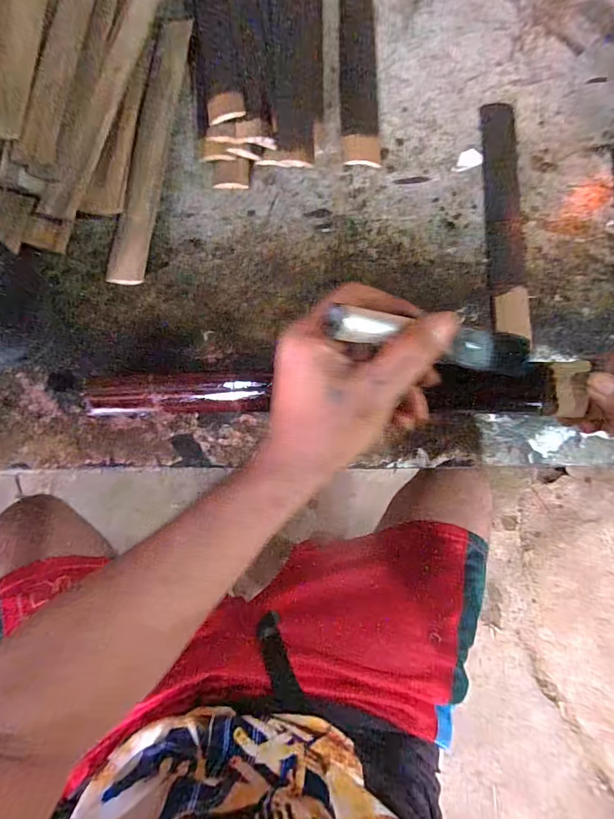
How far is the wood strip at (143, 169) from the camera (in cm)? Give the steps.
Edge pixels: (176, 19), (123, 285)
Actual size across the view: about 30.5 cm
Size in pixels = sqrt((176 - 123)^2 + (285 - 19)^2) = 271 px
Focal length: about 410 px
Depth = focal length * actual size / size in pixels = 410 * 30.5 / 271 = 46.1 cm
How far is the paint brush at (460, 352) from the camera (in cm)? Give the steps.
Edge pixels: (325, 322), (529, 358)
Actual size across the view: about 12.4 cm
Size in pixels = sqrt((529 - 325)^2 + (358 - 322)^2) = 207 px
Depth = focal length * actual size / size in pixels = 410 * 12.4 / 207 = 24.6 cm
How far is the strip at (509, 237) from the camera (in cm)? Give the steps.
Edge pixels: (494, 103), (512, 334)
Actual size across the view: about 27.6 cm
Size in pixels = sqrt((512 - 494)^2 + (334 - 103)^2) = 232 px
Depth = focal length * actual size / size in pixels = 410 * 27.6 / 232 = 48.8 cm
